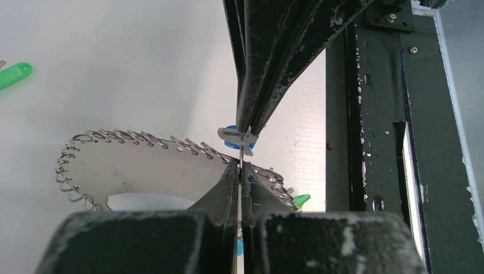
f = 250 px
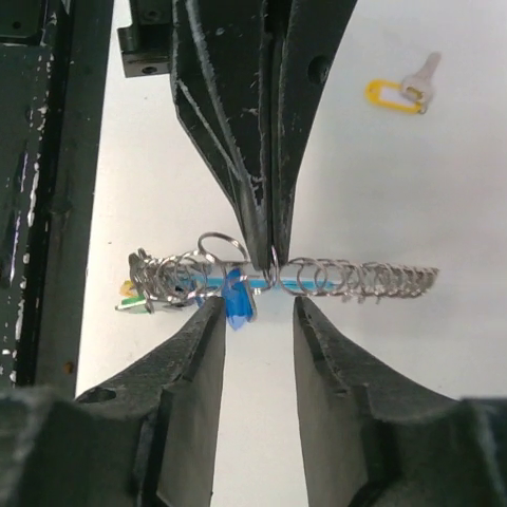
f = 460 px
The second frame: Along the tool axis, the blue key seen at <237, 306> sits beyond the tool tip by 23mm.
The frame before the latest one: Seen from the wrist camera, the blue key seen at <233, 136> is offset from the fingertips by 4mm to the left.
